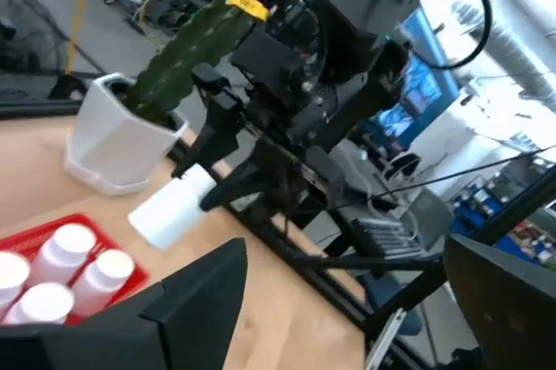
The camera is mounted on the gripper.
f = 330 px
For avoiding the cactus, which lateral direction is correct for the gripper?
right
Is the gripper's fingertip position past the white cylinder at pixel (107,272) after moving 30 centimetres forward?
Yes
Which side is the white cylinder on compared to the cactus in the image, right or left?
left
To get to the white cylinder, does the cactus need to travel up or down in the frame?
down
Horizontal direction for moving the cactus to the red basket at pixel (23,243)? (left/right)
left
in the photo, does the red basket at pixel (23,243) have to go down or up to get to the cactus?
up
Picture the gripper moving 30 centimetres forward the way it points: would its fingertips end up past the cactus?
No
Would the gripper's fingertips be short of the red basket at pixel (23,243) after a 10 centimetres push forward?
Yes
